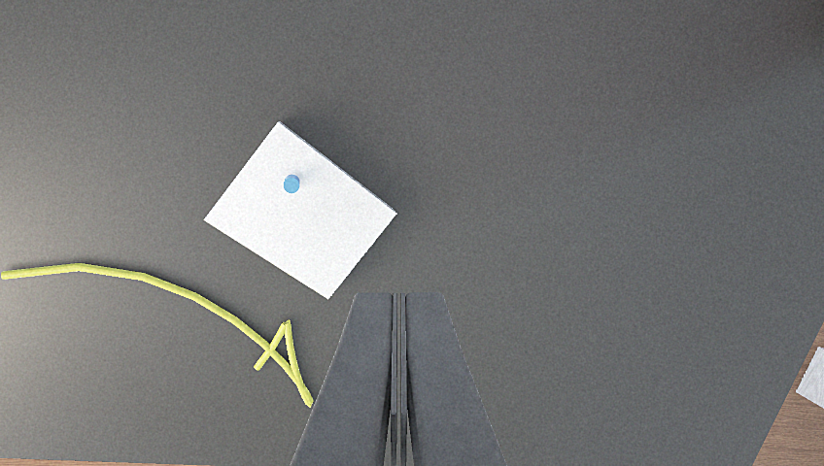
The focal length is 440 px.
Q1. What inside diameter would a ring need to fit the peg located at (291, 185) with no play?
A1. Roughly 0.8 centimetres

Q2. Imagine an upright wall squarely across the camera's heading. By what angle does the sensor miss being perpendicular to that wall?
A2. Roughly 21 degrees

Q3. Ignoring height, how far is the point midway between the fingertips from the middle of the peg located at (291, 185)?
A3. Roughly 3.0 centimetres

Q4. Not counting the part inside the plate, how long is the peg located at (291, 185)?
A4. Roughly 1.1 centimetres

